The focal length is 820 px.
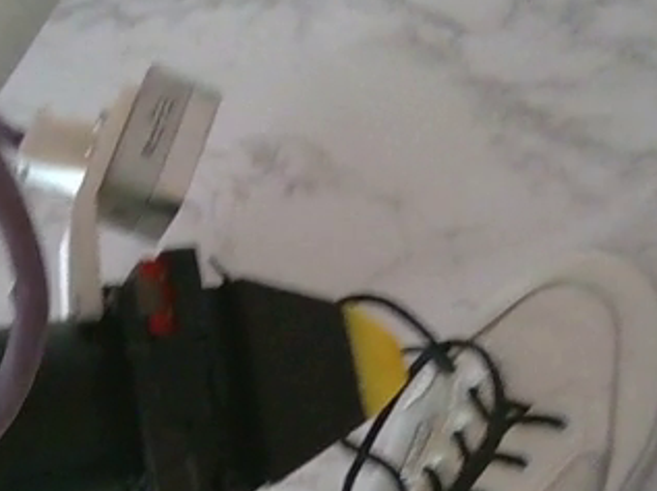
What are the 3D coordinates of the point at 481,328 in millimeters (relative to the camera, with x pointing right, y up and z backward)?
(59, -33, -325)

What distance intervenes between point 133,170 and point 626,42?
289mm

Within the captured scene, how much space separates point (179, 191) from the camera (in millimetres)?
229

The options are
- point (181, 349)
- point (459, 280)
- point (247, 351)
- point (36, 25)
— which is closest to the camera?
point (181, 349)

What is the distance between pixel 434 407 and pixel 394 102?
0.702ft

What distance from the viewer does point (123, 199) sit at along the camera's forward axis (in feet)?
0.757

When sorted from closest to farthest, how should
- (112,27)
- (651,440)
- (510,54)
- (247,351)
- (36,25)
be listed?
(247,351) → (651,440) → (510,54) → (112,27) → (36,25)

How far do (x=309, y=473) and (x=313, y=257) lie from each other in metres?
0.119

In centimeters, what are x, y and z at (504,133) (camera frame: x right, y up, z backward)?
(8.6, 5.4, -42.7)

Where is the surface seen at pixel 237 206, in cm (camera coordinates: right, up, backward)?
(-5.5, 2.3, -48.5)

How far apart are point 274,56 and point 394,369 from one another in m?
0.330

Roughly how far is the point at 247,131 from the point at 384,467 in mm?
276

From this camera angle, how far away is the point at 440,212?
41.9cm

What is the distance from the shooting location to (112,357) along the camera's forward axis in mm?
210

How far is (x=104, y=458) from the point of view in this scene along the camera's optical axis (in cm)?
20.3

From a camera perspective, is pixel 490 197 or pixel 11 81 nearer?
pixel 490 197

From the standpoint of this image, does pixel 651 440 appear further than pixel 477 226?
No

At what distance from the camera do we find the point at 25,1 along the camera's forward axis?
0.767 meters

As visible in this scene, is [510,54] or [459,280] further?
[510,54]

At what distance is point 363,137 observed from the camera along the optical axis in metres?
0.468

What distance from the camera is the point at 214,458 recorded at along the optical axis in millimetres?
213

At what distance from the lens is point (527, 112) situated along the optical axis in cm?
42.8

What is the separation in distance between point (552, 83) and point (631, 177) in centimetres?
7.2
